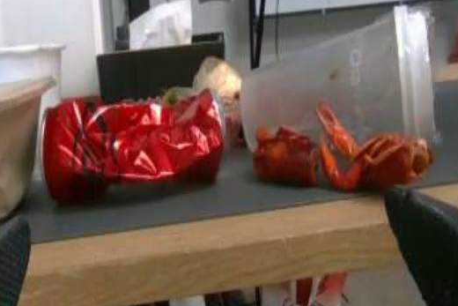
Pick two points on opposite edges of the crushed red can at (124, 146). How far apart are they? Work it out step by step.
Real size ≈ 12.9 cm
Opposite edges: (42, 152), (223, 140)
Size in pixels = √((223 − 42)² + (152 − 140)²) = 181 px
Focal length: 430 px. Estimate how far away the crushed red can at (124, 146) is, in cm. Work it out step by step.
Depth = focal length × real size / size in pixels = 430 × 12.9 / 181 = 30.6 cm
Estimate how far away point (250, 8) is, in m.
2.605
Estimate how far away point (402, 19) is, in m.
0.313
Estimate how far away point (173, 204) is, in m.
0.300
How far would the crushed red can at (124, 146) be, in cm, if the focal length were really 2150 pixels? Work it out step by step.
Depth = focal length × real size / size in pixels = 2150 × 12.9 / 181 = 153.2 cm
